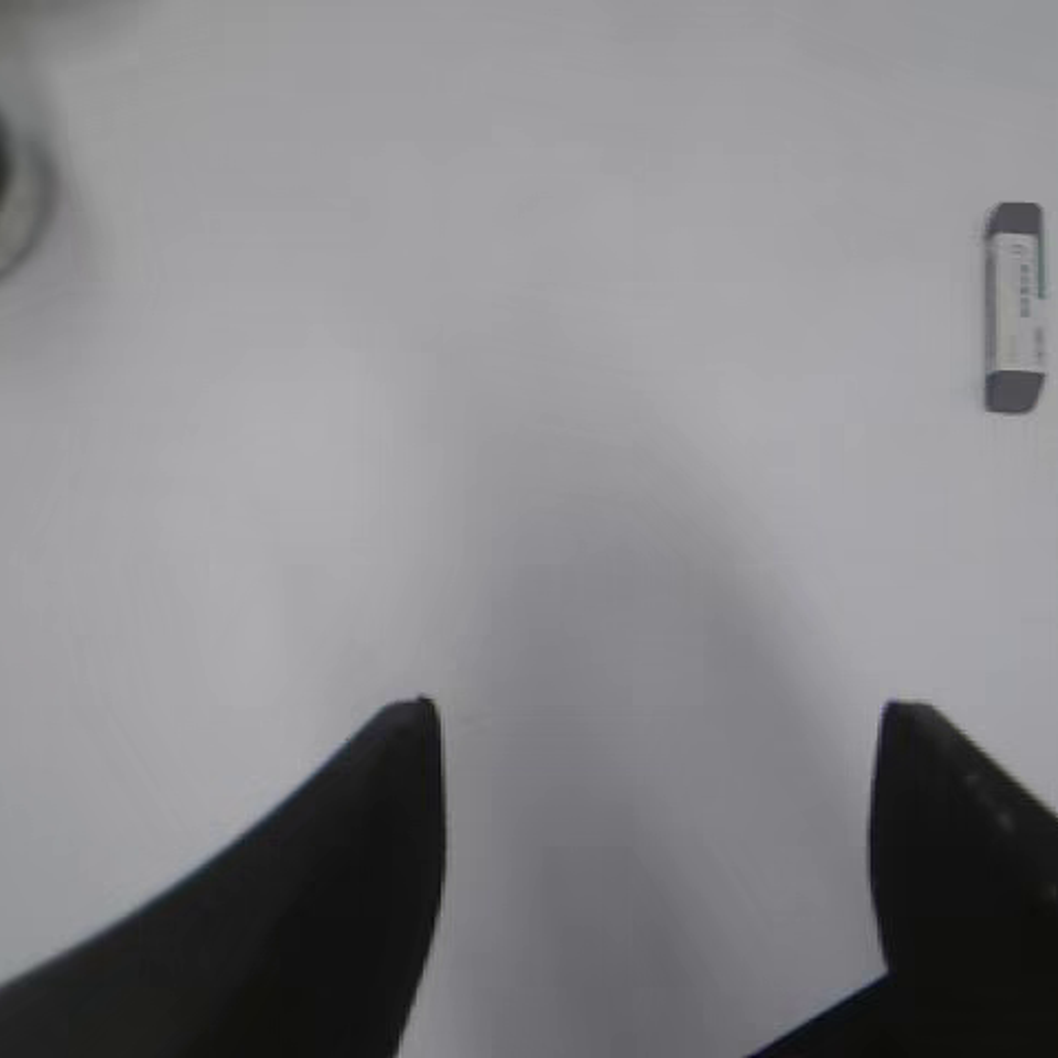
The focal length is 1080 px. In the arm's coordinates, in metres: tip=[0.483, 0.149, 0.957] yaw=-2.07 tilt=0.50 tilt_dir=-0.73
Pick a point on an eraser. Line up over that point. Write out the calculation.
Eraser: pixel (1017, 296)
Going straight down, the gripper lands at: (561, 694)
Gap right in the image ~ 0.138 m
Gap up in the image ~ 0.122 m
Image right, in the arm's axes = (cos(yaw), sin(yaw)) = (cos(-2.07), sin(-2.07)) = (-0.479, -0.878)
Image up, in the arm's axes = (-sin(yaw), cos(yaw)) = (0.878, -0.479)
Move = gap right * image right + gap up * image up = 0.138 * (-0.479, -0.878) + 0.122 * (0.878, -0.479) = (0.041, -0.180) m
Target = tip + move = (0.483, 0.149) + (0.041, -0.180) = (0.524, -0.031) m
Distance to move = sqrt(0.041**2 + (-0.180)**2) = 0.185 m
Already lined up (within 0.02 m)? 0.185 >= 0.02, so no
